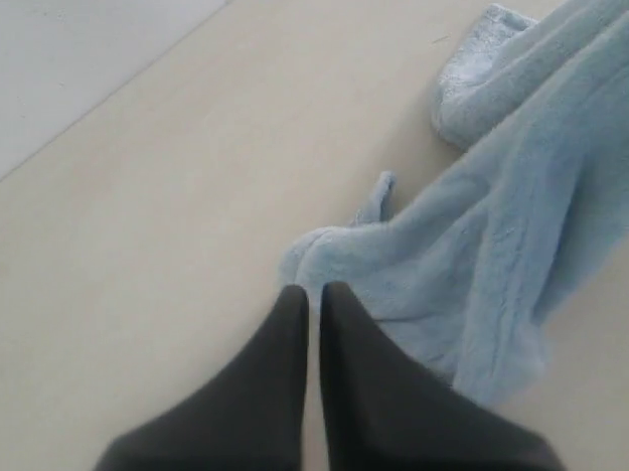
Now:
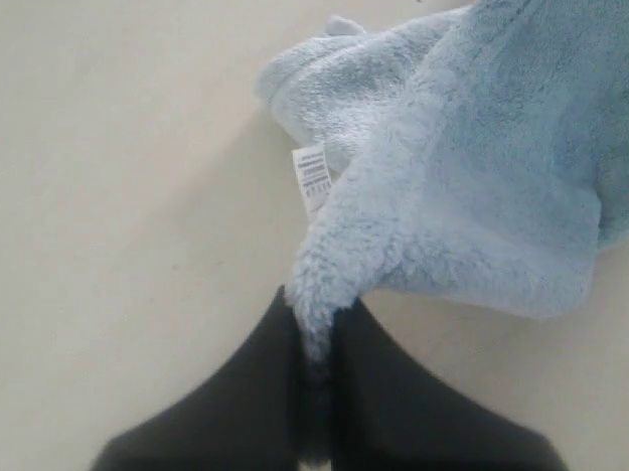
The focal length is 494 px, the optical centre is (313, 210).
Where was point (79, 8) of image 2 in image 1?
[197, 140]
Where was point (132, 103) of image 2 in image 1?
[240, 221]
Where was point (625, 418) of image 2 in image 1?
out of view
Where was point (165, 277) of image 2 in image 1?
hidden
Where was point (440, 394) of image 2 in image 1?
on the gripper
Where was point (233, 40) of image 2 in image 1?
[317, 178]
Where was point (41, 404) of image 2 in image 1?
hidden
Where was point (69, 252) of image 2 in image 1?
[196, 335]
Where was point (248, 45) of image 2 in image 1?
[327, 183]
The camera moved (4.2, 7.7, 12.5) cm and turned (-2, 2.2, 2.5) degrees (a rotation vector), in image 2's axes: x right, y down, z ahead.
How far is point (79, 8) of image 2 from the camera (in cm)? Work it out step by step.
In image 1: (197, 140)
Lens distortion: small
Without the rotation = (197, 140) rotated by (2, -2.2, -2.5) degrees = (173, 127)
Disparity in y = 127 − 8 = 119 px
Pixels from centre = 127 − 210 = -83 px
Depth = (focal length × move down − pixels from centre × move ahead) / disparity = (494 × 7.7 − (-83) × 12.5) / 119 = (3803.8 − (-1037.5)) / 119 = 4841.3 / 119 = 40.7 cm
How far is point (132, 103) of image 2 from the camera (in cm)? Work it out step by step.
In image 1: (240, 221)
Lens distortion: small
Without the rotation = (240, 221) rotated by (2, -2.2, -2.5) degrees = (221, 207)
Disparity in y = 207 − 103 = 104 px
Pixels from centre = 207 − 210 = -3 px
Depth = (focal length × move down − pixels from centre × move ahead) / disparity = (494 × 7.7 − (-3) × 12.5) / 104 = (3803.8 − (-37.5)) / 104 = 3841.3 / 104 = 36.9 cm
